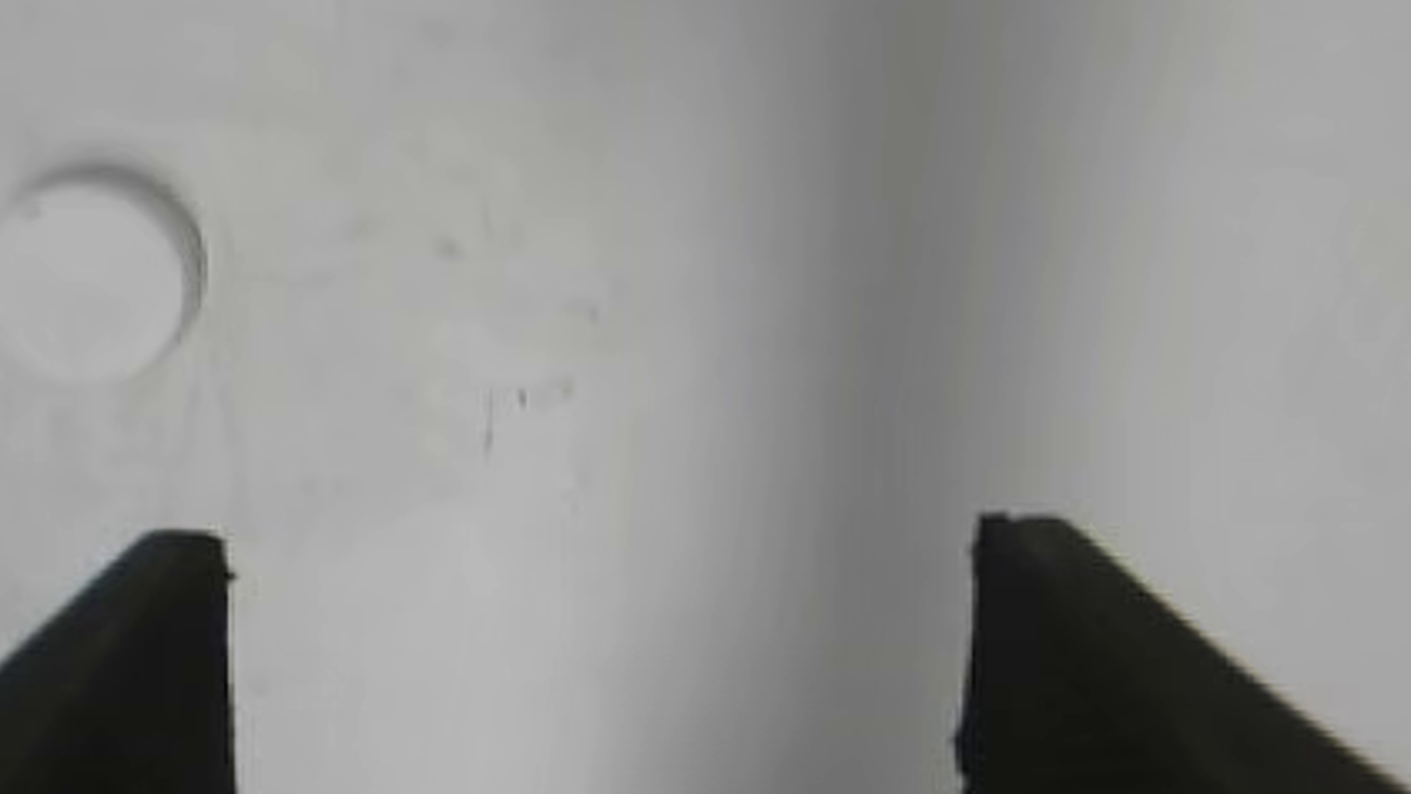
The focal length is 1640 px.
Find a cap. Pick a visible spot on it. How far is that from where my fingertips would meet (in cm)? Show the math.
Where the fingertips would meet: pixel (601, 646), depth: about 12.1 cm
Cap: pixel (98, 269), depth: about 31.6 cm
Forward = object depth - fingertip depth = 31.6 - 12.1 = 19.5 cm
Right of the fingertips: about -9.8 cm
Down from the fingertips: about -3.2 cm
Total distance = sqrt(forward^2 + right^2 + down^2) = sqrt(19.5^2 + (-9.8)^2 + (-3.2)^2) = 22.1 cm
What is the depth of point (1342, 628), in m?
0.316
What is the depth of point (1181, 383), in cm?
30.9
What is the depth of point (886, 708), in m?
0.324
